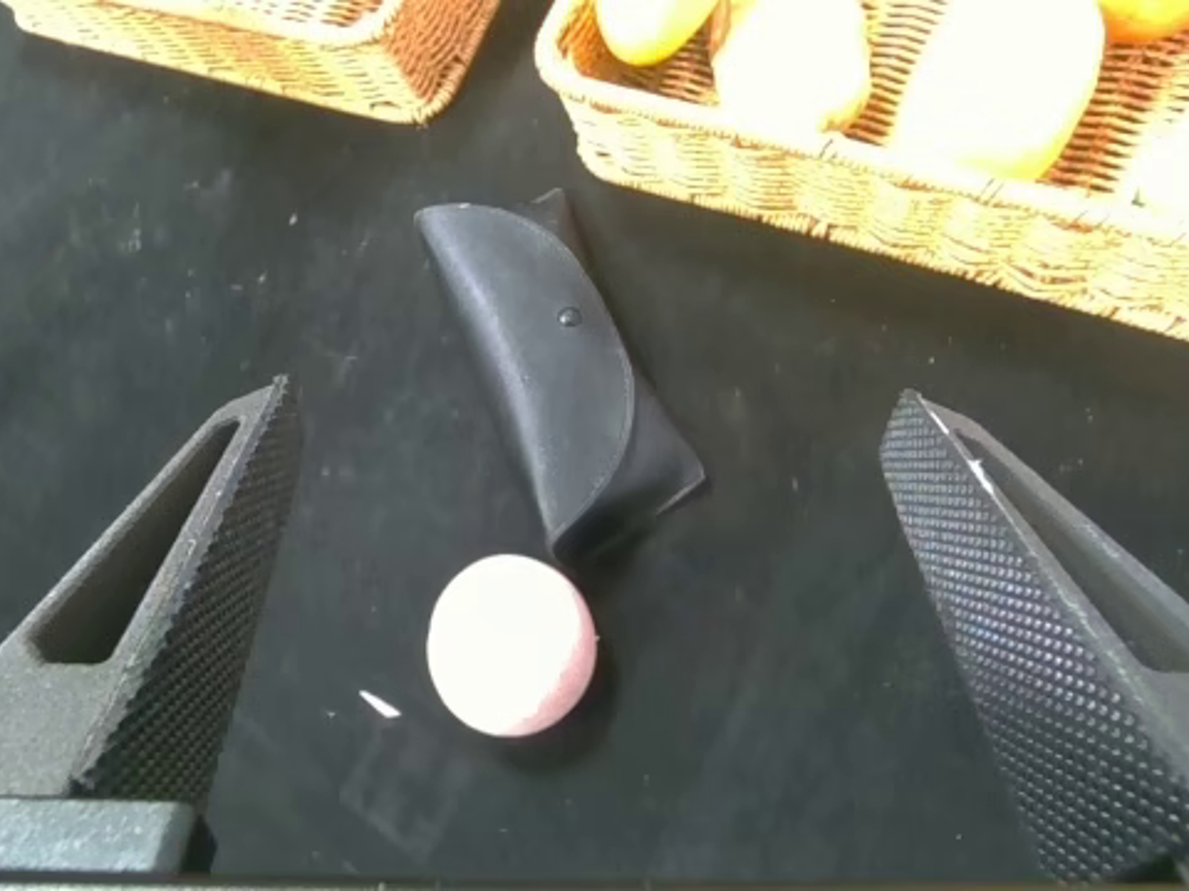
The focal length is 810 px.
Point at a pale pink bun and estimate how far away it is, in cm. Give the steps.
Pixel: (513, 642)
Opposite edges: (483, 731), (539, 562)
Size in pixels = sqrt((539 - 483)^2 + (731 - 562)^2) = 178 px
Actual size: about 6.7 cm
Depth = focal length * actual size / size in pixels = 810 * 6.7 / 178 = 30.5 cm
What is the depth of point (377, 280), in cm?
41.9
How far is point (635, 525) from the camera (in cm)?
33.6
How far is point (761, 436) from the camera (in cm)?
33.1
